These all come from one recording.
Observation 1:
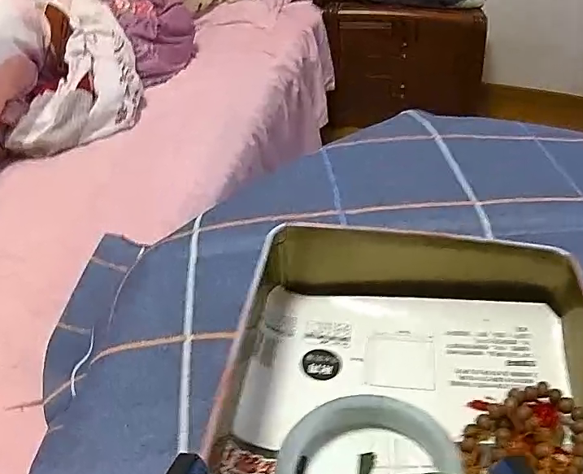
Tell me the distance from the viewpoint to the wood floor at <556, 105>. Approximately 1936 millimetres.
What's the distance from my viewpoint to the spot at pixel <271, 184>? Approximately 348 millimetres.
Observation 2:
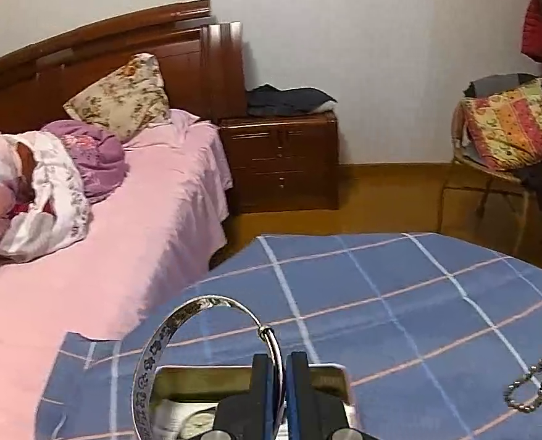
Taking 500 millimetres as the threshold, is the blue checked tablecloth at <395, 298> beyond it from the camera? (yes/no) No.
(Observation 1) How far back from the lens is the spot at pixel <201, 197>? Approximately 662 millimetres.
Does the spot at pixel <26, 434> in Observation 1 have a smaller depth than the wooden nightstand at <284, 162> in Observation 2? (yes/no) Yes.
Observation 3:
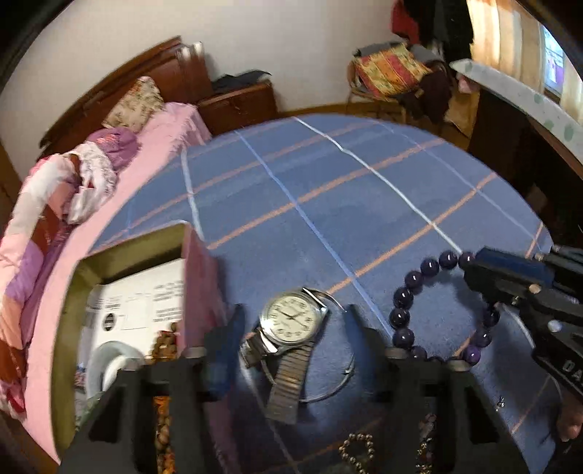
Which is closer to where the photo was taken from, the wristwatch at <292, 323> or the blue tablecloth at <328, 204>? The wristwatch.
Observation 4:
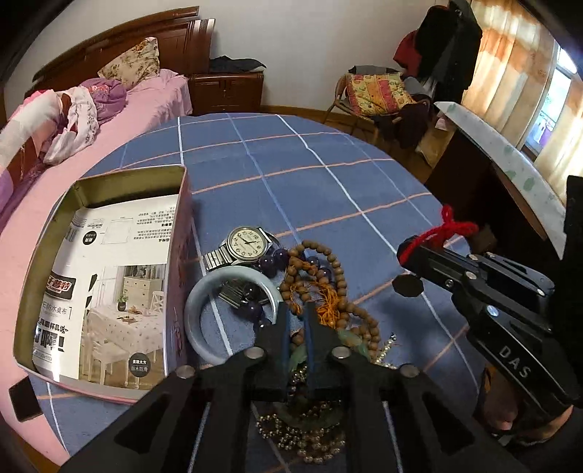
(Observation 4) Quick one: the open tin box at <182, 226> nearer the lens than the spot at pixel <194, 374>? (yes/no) No.
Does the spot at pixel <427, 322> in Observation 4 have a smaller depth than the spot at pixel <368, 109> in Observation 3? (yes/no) Yes.
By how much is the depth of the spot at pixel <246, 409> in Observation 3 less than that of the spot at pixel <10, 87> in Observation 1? 675 millimetres.
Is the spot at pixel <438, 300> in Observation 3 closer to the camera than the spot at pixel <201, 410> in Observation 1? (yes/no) Yes.
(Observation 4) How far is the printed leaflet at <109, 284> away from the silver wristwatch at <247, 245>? Approximately 132 millimetres.
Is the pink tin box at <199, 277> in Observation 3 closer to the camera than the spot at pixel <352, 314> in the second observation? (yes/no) Yes.
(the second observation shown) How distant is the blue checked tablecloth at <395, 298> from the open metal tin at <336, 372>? Approximately 146 millimetres.
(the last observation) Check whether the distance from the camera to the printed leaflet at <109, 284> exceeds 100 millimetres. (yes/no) Yes.
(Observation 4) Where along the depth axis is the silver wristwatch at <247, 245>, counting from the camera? Approximately 184 millimetres.
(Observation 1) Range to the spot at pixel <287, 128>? Approximately 1050 millimetres.
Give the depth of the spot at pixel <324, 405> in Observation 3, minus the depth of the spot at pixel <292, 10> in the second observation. -1655 millimetres.
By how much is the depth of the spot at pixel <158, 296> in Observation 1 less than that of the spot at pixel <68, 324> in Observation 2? 322 millimetres.
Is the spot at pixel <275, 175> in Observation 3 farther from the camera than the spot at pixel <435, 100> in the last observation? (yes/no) No.
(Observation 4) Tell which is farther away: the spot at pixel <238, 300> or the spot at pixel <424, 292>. The spot at pixel <424, 292>.
